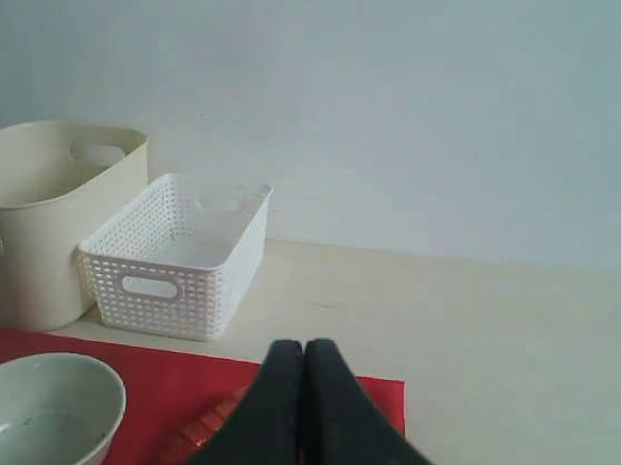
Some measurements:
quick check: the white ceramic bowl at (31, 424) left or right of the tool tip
Left
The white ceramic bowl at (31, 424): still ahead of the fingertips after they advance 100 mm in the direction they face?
Yes
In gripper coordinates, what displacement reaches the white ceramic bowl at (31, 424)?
Left 206 mm, down 220 mm, forward 251 mm
